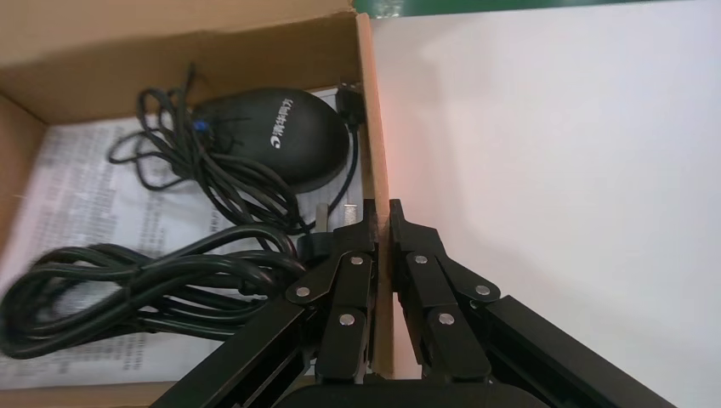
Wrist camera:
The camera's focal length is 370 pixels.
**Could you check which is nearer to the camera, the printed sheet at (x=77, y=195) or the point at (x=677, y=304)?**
The nearer one is the point at (x=677, y=304).

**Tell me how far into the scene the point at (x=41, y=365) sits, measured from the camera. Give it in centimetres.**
I'd say 19.8 centimetres.

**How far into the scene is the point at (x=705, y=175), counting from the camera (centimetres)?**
The point at (x=705, y=175) sits about 17.2 centimetres away.

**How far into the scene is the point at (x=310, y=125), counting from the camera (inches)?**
It's roughly 7.8 inches from the lens.

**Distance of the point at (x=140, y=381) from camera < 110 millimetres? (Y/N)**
N

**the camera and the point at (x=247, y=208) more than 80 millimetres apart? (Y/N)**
Y

